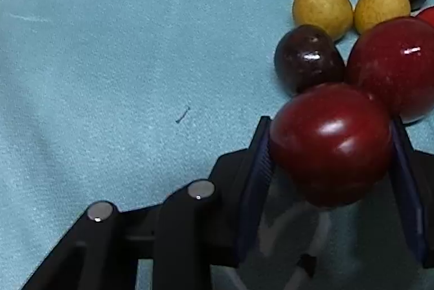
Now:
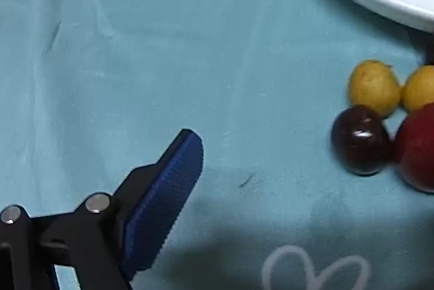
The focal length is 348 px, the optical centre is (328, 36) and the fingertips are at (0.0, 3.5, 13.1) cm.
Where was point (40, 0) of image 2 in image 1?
out of view
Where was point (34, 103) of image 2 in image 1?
out of view
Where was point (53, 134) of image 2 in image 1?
out of view
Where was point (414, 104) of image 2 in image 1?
[368, 24]
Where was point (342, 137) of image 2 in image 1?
[287, 61]
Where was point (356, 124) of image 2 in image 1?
[303, 45]
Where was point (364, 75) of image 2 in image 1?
out of view
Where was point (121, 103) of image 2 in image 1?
[49, 43]
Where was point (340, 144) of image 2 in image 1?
[285, 69]
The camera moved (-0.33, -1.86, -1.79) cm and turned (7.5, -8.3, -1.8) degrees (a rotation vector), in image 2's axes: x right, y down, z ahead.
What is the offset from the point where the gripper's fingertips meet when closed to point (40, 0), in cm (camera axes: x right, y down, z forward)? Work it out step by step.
In image 1: out of view, so can't triangulate
Depth by eye: about 21.0 cm
Right of the camera: about -23.5 cm
Down from the camera: about -2.9 cm
Offset = (right, down, depth) - fingertips = (-23.5, -2.9, 21.0) - (0.0, 3.5, 13.1) = (-23.5, -6.4, 7.9) cm
Between the fingers? no
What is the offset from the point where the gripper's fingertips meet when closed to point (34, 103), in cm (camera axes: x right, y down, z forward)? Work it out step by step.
In image 1: out of view, so can't triangulate
Depth by eye: about 14.9 cm
Right of the camera: about -17.6 cm
Down from the camera: about 4.0 cm
Offset = (right, down, depth) - fingertips = (-17.6, 4.0, 14.9) - (0.0, 3.5, 13.1) = (-17.6, 0.5, 1.8) cm
Between the fingers? no
